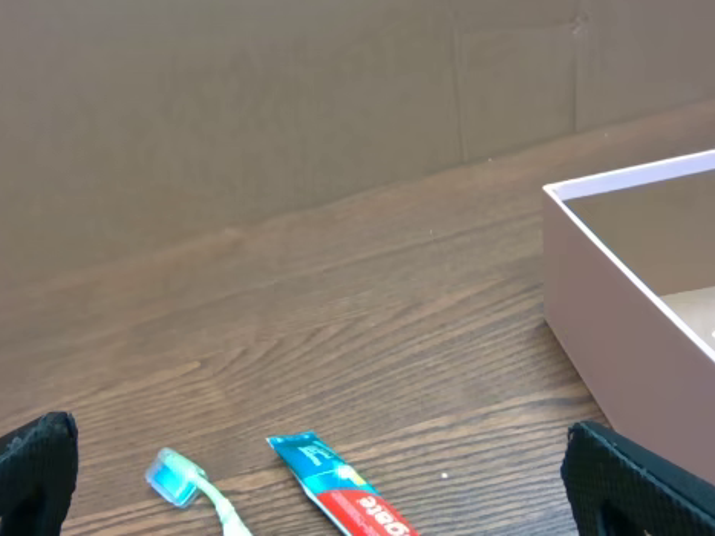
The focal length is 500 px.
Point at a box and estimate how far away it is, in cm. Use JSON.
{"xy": [679, 235], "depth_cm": 31.0}
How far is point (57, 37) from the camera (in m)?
0.478
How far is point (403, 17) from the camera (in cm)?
51.6
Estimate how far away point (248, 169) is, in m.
0.572
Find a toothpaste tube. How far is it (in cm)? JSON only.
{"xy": [339, 489], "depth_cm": 25.5}
